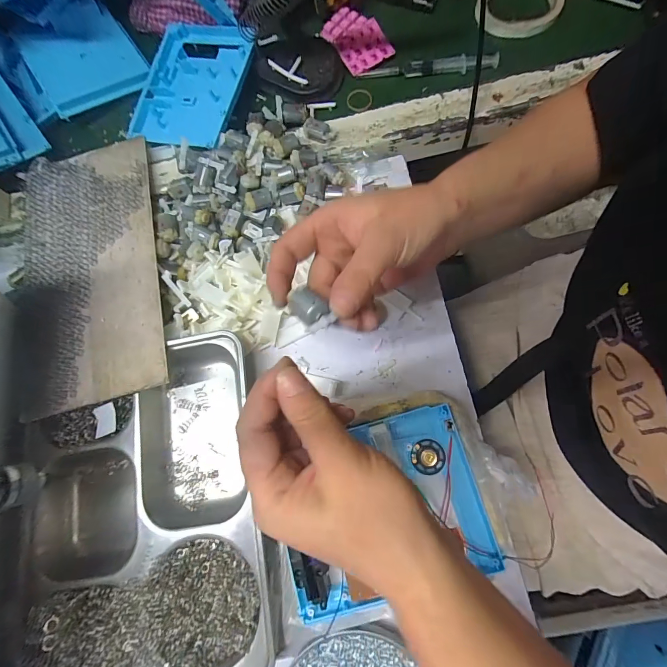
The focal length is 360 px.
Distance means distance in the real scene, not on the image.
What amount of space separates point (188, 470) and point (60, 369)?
158 millimetres

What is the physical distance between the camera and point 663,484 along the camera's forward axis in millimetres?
204

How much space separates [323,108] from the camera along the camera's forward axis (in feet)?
1.423

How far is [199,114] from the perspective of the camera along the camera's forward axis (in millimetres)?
420

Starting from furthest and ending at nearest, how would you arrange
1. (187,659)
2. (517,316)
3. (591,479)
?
1. (517,316)
2. (591,479)
3. (187,659)

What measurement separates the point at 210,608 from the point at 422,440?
219 millimetres

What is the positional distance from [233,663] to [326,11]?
2.307 feet

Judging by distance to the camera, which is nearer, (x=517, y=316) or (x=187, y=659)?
(x=187, y=659)

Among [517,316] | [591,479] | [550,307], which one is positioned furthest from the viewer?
[517,316]

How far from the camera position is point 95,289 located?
36.4 centimetres

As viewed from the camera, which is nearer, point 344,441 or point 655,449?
point 344,441

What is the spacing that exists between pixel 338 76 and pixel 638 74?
0.299 m

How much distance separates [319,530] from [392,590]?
4.3 cm

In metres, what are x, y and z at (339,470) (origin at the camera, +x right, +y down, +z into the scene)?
(0.003, 0.064, 0.168)

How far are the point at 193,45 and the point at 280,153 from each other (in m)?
0.210

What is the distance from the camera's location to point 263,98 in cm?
44.2

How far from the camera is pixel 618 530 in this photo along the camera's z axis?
1.093ft

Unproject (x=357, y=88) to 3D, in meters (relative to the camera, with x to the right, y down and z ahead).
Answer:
(0.030, -0.301, 0.438)

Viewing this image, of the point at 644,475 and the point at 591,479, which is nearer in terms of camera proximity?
the point at 644,475

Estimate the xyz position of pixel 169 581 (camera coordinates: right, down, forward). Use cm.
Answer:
(-13.5, 20.4, 29.3)

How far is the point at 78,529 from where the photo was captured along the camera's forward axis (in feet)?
1.116

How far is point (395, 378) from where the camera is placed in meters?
0.355

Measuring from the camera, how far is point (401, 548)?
164 mm
